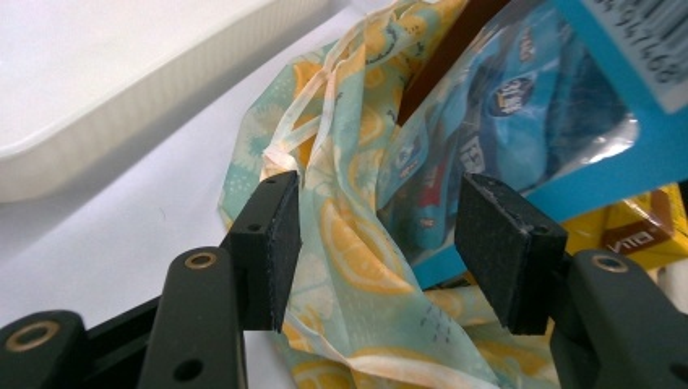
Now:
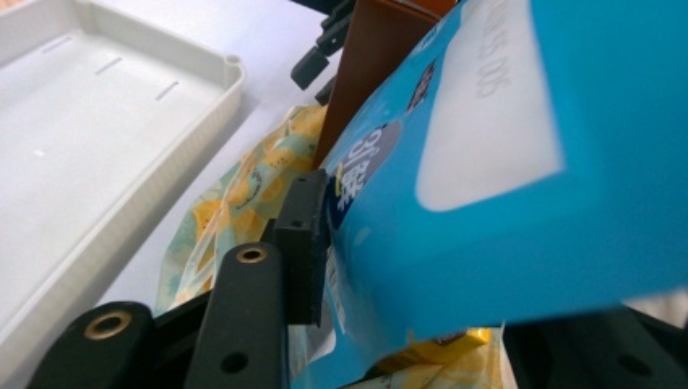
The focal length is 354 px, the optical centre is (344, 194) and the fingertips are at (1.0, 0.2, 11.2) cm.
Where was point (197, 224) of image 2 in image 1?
[297, 81]
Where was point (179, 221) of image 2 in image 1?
[270, 78]
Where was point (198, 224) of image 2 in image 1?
[299, 81]
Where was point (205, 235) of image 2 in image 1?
[307, 93]
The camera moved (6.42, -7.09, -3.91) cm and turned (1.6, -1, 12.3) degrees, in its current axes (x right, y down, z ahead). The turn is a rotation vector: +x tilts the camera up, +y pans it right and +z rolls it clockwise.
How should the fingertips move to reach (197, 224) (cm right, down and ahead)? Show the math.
Match in image 1: (297, 81)
Lens distortion: small
Corrected for the turn = (297, 81) rotated by (-1.6, 1, -12.3) degrees = (282, 104)
Parallax in y = 104 - 224 = -120 px
Pixels from centre = 104 - 194 = -90 px
Depth = (focal length × move down - pixels from centre × move ahead) / parallax = (354 × (-7.09) - (-90) × (-3.91)) / (-120) = (-2509.86 - 351.9) / (-120) = -2861.76 / (-120) = 23.8 cm
Right of the camera = (x - centre x) × depth / focal length = (197 - 344) × 23.8 / 354 = -9.9 cm
Down from the camera = (y - centre y) × depth / focal length = (224 - 194) × 23.8 / 354 = 2.0 cm
Offset = (right, down, depth) - fingertips = (-9.9, 2.0, 23.8) - (1.0, 0.2, 11.2) = (-10.9, 1.8, 12.6) cm
Between the fingers? no
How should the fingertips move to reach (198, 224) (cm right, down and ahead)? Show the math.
Match in image 1: (299, 81)
Lens distortion: small
Corrected for the turn = (299, 81) rotated by (-1.6, 1, -12.3) degrees = (284, 103)
Parallax in y = 103 - 224 = -121 px
Pixels from centre = 103 - 194 = -91 px
Depth = (focal length × move down - pixels from centre × move ahead) / parallax = (354 × (-7.09) - (-91) × (-3.91)) / (-121) = (-2509.86 - 355.81) / (-121) = -2865.67 / (-121) = 23.7 cm
Right of the camera = (x - centre x) × depth / focal length = (198 - 344) × 23.7 / 354 = -9.8 cm
Down from the camera = (y - centre y) × depth / focal length = (224 - 194) × 23.7 / 354 = 2.0 cm
Offset = (right, down, depth) - fingertips = (-9.8, 2.0, 23.7) - (1.0, 0.2, 11.2) = (-10.8, 1.8, 12.5) cm
Between the fingers? no
